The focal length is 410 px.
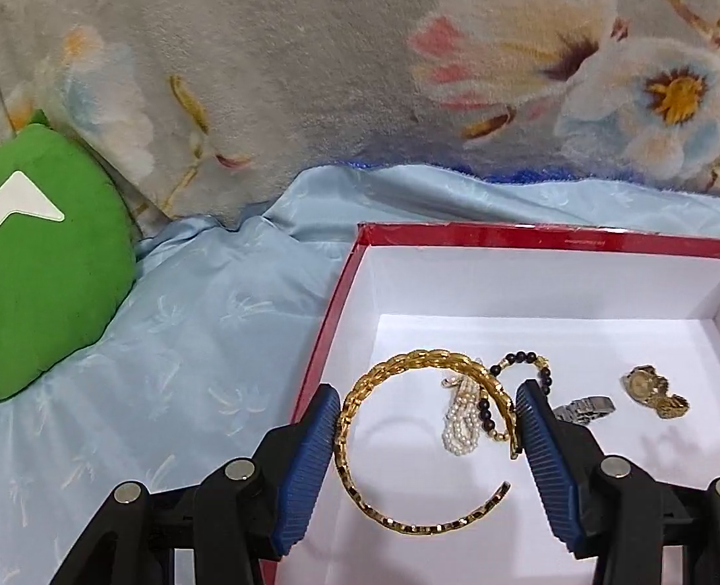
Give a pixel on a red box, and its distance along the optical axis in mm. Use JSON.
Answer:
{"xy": [676, 241], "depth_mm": 233}

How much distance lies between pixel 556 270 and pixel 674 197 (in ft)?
0.674

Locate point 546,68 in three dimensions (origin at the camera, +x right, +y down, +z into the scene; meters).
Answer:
(0.156, -0.196, 0.287)

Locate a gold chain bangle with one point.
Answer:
(419, 519)

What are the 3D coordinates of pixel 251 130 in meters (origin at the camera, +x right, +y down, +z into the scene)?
(-0.111, -0.157, 0.368)

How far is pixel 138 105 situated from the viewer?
34.1 centimetres

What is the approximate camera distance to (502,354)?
0.292 meters

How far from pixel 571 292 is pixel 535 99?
0.180 metres

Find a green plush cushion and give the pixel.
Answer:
[10,277]

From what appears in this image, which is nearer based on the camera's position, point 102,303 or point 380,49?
point 380,49

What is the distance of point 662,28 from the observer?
0.724ft

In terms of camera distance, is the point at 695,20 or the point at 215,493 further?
the point at 695,20

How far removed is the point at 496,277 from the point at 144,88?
0.375 metres

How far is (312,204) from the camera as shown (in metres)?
0.383

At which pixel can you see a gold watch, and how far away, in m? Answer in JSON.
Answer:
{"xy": [654, 390], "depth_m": 0.230}

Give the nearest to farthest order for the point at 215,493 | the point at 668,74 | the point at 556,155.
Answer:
the point at 215,493, the point at 668,74, the point at 556,155

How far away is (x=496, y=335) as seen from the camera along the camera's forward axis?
0.305 m

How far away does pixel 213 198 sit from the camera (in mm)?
439

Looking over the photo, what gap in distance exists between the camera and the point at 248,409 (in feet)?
0.937

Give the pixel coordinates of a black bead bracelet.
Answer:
(521,358)

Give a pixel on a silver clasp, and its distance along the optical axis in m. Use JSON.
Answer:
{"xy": [587, 409], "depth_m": 0.229}

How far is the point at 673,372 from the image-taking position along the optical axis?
0.244 metres

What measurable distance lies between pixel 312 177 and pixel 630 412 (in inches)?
13.39
